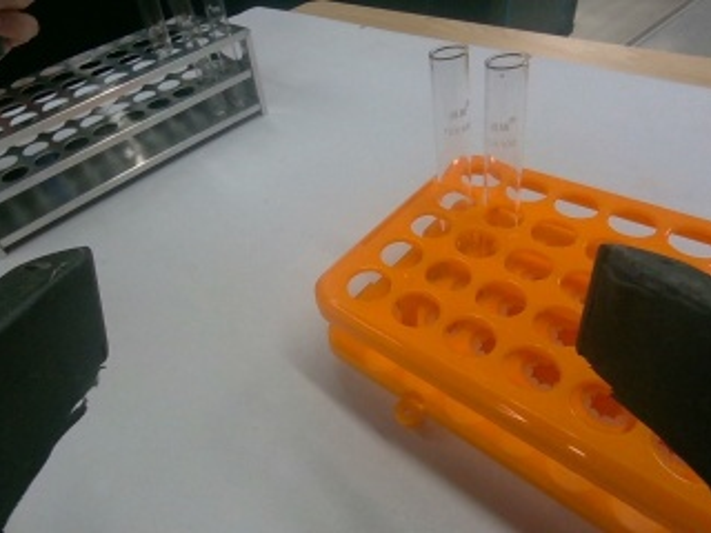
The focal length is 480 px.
Disregarding distance from the camera, which is smaller: the test tube at 507,65 or the metal rack at 76,141?
Answer: The test tube
Considering the location of the test tube at 507,65, what displacement along the camera's left/right, up/down and forward/back would the orange rack at 452,294 need to reach it? (Unit: millimeters)
Answer: 16 mm right / 83 mm up / 14 mm back
To get the metal rack at 76,141 over to the test tube at 507,65, would it have to move closer to the camera or farther from the camera?
Answer: Closer
The metal rack at 76,141 is the destination. Which way should the orange rack at 452,294 be pushed: left or right?
Answer: Left
To put the orange rack at 452,294 at the metal rack at 76,141, which way in the frame must it move? Answer with up or down.
Answer: Up
